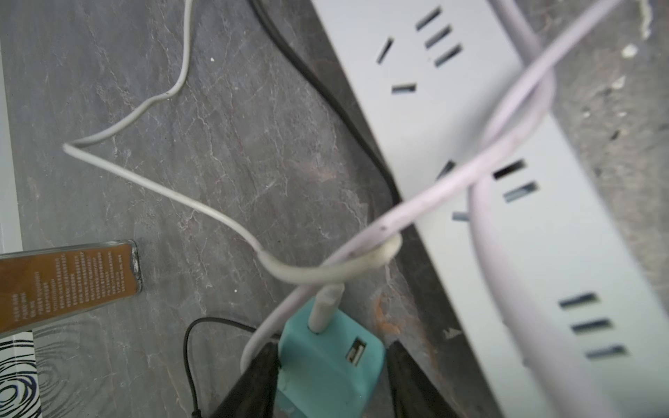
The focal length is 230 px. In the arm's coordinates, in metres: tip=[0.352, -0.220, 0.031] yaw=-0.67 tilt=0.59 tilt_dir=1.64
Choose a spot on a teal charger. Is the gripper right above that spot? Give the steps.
Teal charger: at (331, 362)
Where the gripper would land: (337, 337)
Offset right in the image ≈ 0.000 m
Offset up in the image ≈ -0.006 m
Image right, in the arm's axes = (cos(yaw), sin(yaw)) = (cos(-0.67), sin(-0.67)) = (0.784, -0.621)
Image up, in the arm's axes = (-sin(yaw), cos(yaw)) = (0.621, 0.784)
Move = offset right × image right + offset up × image up = 0.000 × (0.784, -0.621) + (-0.006) × (0.621, 0.784) = (-0.004, -0.005) m
Target = tip + move = (0.352, -0.220) + (-0.004, -0.005) = (0.348, -0.225) m
Distance to move = √((-0.004)² + (-0.005)²) = 0.006 m
Lined up (within 0.02 m)? 0.006 < 0.02, so yes
